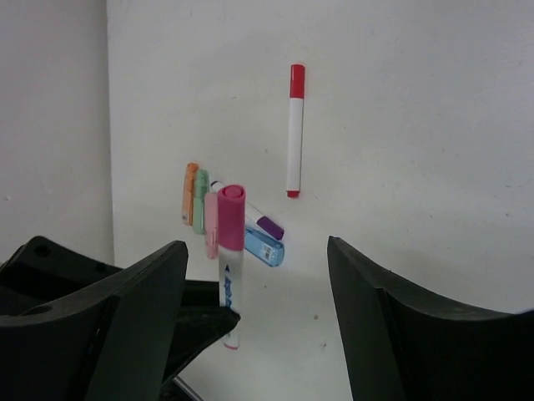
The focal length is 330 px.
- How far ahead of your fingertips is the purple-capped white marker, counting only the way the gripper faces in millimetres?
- About 143 millimetres.
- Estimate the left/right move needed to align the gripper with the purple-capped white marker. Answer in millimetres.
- Left: 11 millimetres.
